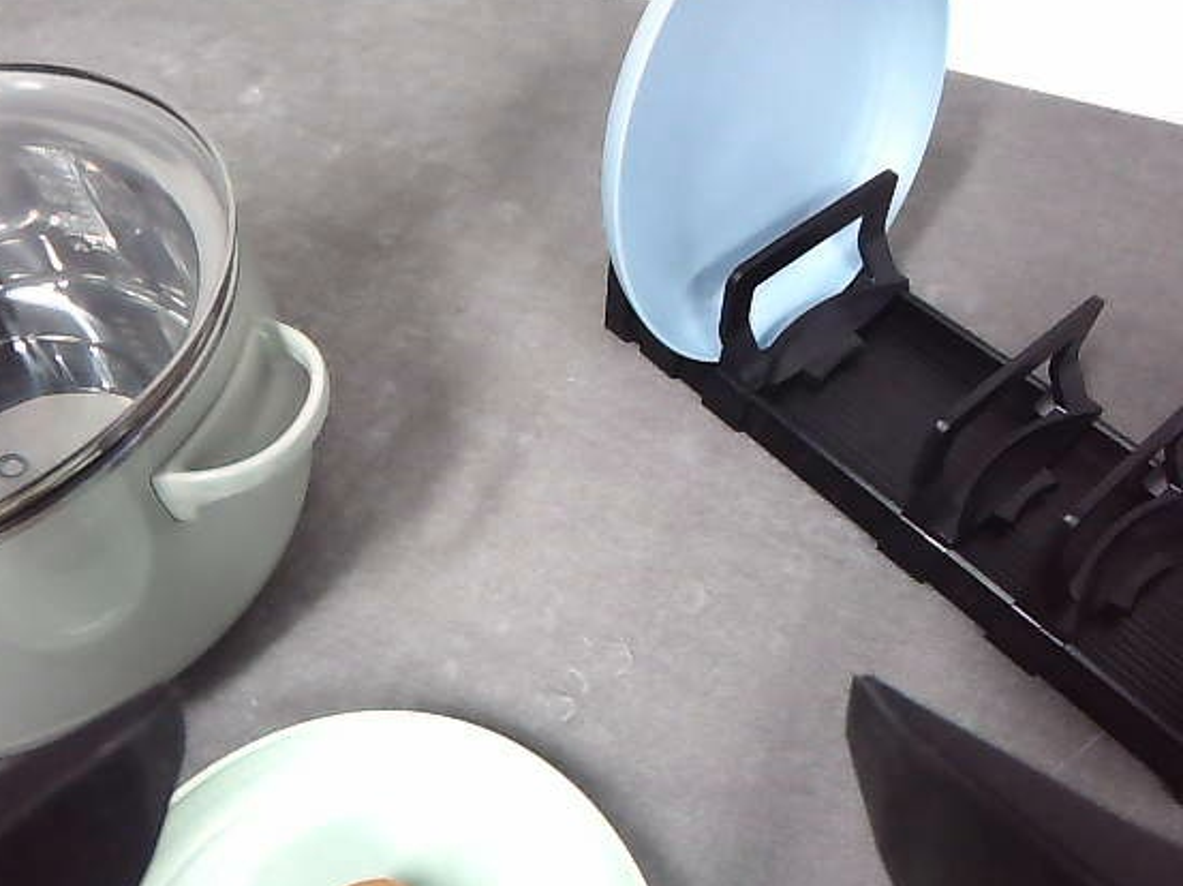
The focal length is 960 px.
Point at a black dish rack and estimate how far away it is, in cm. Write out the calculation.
Location: (991, 482)
Edge pixels: (883, 549), (1090, 298)
Span in the image = √((1090 − 883)² + (549 − 298)²) = 325 px
Real span ≈ 12.9 cm
Distance = focal length × real span ÷ span in the image = 960 × 12.9 ÷ 325 = 38.1 cm
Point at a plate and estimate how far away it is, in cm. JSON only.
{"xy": [428, 803], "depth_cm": 35.3}
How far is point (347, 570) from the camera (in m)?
0.417
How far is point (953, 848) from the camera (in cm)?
9.4
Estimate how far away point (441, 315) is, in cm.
50.3
